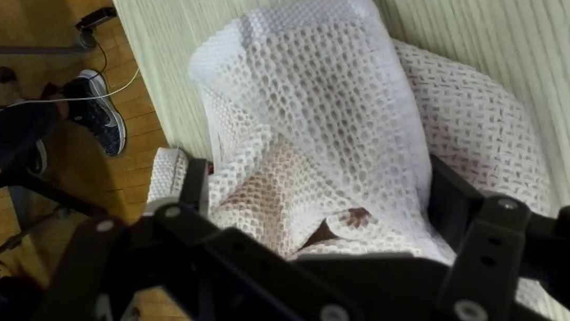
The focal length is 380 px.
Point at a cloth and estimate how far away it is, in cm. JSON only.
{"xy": [334, 103], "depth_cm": 16.0}
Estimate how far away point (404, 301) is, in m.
0.082
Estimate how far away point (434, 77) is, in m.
0.170
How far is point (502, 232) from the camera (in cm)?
9.5
